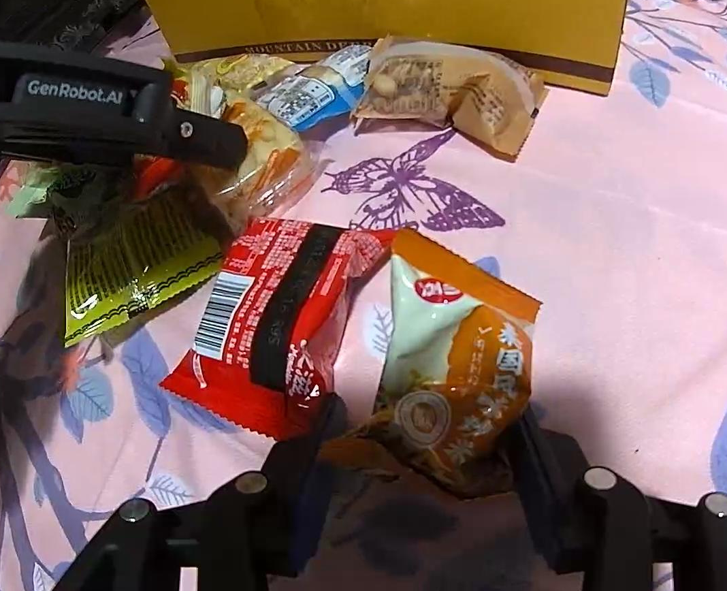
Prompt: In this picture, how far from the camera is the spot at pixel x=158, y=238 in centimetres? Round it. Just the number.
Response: 17

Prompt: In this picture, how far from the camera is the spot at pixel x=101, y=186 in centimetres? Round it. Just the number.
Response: 21

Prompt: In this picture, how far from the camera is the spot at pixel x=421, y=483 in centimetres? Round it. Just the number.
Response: 12

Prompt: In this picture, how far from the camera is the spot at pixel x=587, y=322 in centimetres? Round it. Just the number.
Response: 13

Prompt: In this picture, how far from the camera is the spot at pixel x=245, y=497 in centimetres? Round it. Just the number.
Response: 7

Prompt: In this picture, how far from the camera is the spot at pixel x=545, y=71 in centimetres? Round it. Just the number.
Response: 18

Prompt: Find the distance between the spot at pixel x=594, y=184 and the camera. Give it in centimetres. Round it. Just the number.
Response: 15

